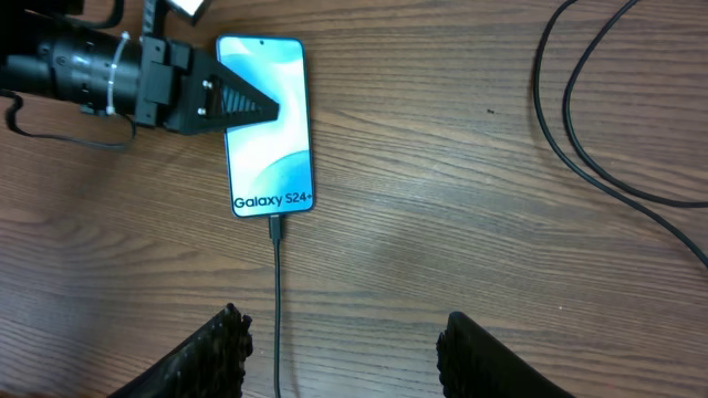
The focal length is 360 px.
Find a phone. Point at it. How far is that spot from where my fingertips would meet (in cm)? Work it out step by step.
Where the fingertips would meet: pixel (350, 329), depth ≈ 9.5 cm
Phone: pixel (269, 154), depth ≈ 32.3 cm
Forward = object depth - fingertip depth = 32.3 - 9.5 = 22.8 cm
Right of the fingertips ≈ -7.3 cm
Down from the fingertips ≈ -7.4 cm
Total distance = √(forward² + right² + down²) = √(22.8² + (-7.3)² + (-7.4)²) = 25.1 cm
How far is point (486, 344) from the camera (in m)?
0.07
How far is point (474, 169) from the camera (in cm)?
32.6
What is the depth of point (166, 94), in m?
0.26
